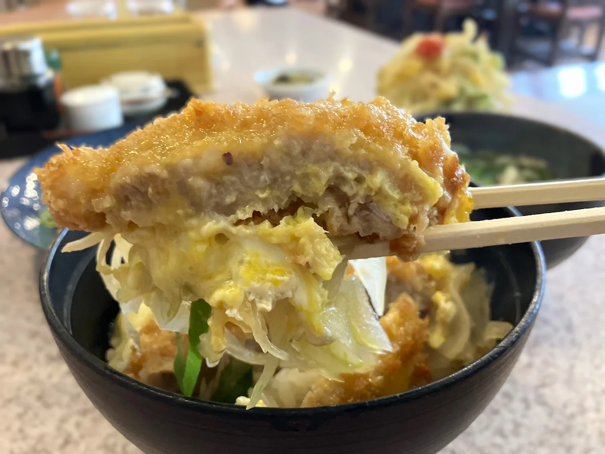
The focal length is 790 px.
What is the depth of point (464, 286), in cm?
25.2
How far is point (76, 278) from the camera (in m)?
0.232
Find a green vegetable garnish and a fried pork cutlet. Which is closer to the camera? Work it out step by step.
Green vegetable garnish: pixel (192, 352), depth ≈ 21.3 cm
Fried pork cutlet: pixel (269, 170), depth ≈ 18.7 cm
Compare the depths: 18.7 < 21.3
Answer: fried pork cutlet
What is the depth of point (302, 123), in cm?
18.6
